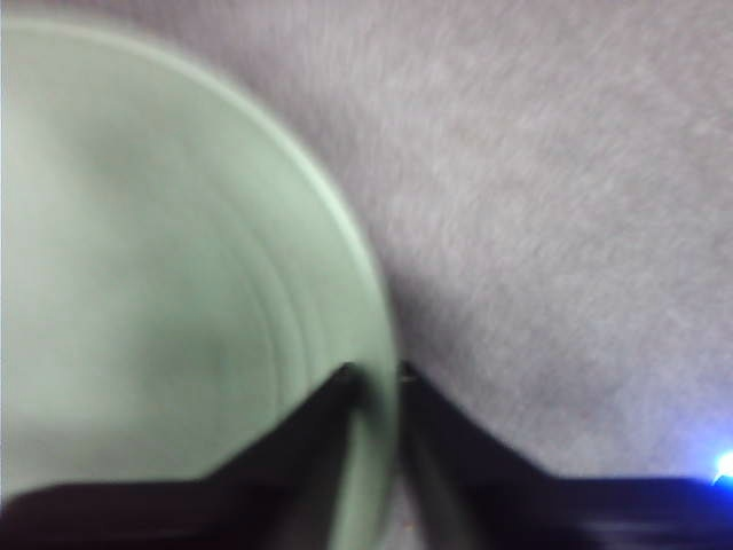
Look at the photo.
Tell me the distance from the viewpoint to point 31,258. 0.14 metres
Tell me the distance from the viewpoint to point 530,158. 0.16 metres
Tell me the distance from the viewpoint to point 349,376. 0.12 metres
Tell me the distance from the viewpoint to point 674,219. 0.16 metres
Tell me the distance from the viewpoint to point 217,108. 0.14 metres
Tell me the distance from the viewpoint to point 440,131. 0.16 metres
